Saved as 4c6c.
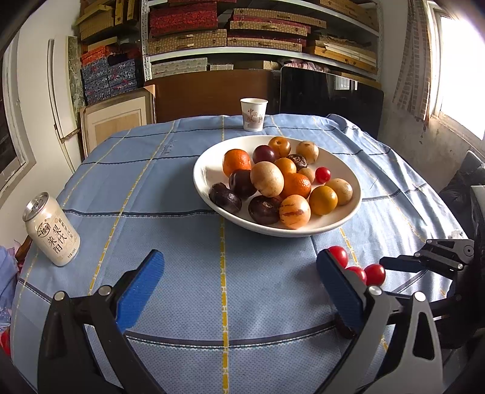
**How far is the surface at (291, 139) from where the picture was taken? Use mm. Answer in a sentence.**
From the viewpoint of this photo, the surface at (291, 139) is 359 mm away.

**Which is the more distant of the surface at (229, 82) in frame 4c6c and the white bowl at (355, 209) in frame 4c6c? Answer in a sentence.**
As for the surface at (229, 82) in frame 4c6c and the white bowl at (355, 209) in frame 4c6c, the farther away is the surface at (229, 82) in frame 4c6c.

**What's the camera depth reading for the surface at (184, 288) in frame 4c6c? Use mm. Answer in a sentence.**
The surface at (184, 288) in frame 4c6c appears at a camera distance of 166 mm.

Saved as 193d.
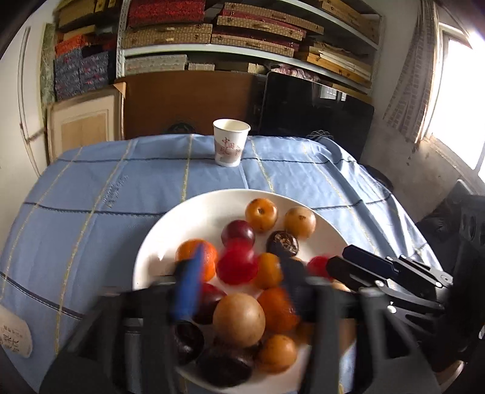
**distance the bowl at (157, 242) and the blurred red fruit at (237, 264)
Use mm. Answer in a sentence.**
The straight-line distance between the bowl at (157, 242) and the blurred red fruit at (237, 264) is 99 mm.

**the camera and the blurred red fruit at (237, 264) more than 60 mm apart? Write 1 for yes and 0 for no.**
1

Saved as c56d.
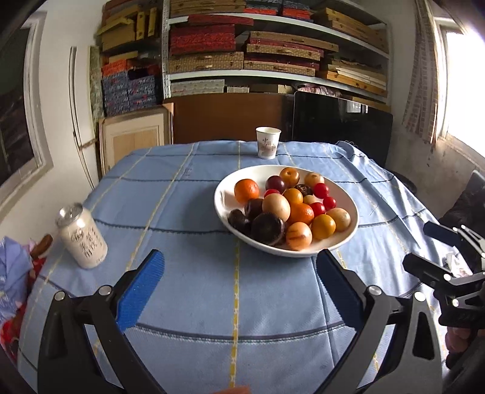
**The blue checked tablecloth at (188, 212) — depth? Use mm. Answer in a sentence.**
The range from the camera to the blue checked tablecloth at (188, 212) is 329 mm.

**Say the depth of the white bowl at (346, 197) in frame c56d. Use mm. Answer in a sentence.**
The depth of the white bowl at (346, 197) in frame c56d is 323 mm.

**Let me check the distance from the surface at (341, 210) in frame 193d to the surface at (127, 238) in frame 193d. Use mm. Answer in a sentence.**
Between the surface at (341, 210) in frame 193d and the surface at (127, 238) in frame 193d, the distance is 366 mm.

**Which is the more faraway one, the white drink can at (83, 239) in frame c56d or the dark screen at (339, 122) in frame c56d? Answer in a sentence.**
Of the white drink can at (83, 239) in frame c56d and the dark screen at (339, 122) in frame c56d, the one with the larger depth is the dark screen.

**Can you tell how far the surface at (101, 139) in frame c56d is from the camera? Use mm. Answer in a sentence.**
The z-distance from the camera to the surface at (101, 139) in frame c56d is 1115 mm.

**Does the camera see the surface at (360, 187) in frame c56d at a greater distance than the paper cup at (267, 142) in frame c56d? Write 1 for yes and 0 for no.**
0

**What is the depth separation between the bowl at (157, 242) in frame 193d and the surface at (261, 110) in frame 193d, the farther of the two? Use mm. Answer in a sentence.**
The distance from the camera to the surface at (261, 110) in frame 193d exceeds that to the bowl at (157, 242) in frame 193d by 852 mm.

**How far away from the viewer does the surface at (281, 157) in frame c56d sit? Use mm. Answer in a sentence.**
The surface at (281, 157) in frame c56d is at a depth of 547 mm.

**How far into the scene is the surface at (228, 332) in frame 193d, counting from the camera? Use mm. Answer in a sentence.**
Looking through the camera, the surface at (228, 332) in frame 193d is about 104 mm away.

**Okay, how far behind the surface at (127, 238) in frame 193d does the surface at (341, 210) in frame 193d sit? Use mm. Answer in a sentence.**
Seen from the camera, the surface at (341, 210) in frame 193d lies further off than the surface at (127, 238) in frame 193d by about 110 mm.

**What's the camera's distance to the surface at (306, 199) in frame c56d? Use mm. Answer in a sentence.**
The camera sees the surface at (306, 199) in frame c56d at a depth of 318 mm.

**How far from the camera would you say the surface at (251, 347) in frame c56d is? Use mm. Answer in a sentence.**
The surface at (251, 347) in frame c56d lies at roughly 149 mm from the camera.

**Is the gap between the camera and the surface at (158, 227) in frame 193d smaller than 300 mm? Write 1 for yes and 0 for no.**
1

